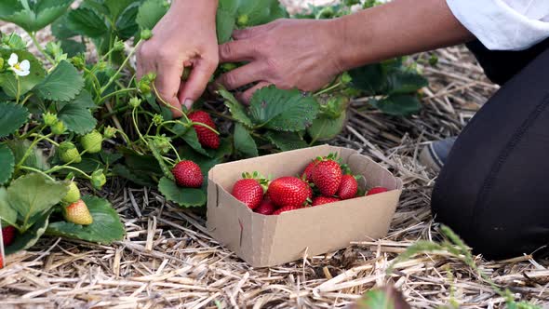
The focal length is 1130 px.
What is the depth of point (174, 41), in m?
1.174
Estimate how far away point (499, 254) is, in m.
1.161
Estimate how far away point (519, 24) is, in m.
1.154
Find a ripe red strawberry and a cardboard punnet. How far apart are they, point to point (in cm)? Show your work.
Ripe red strawberry: pixel (288, 191), depth ≈ 111.2 cm
Cardboard punnet: pixel (302, 221), depth ≈ 108.7 cm
Difference across the image ≈ 3.1 cm
Depth difference = 111.2 - 108.7 = 2.5 cm
Distance = √(difference across the image² + depth difference²) = √(3.1² + 2.5²) = 4.0 cm
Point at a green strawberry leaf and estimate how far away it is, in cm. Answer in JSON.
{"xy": [95, 230], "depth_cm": 107.6}
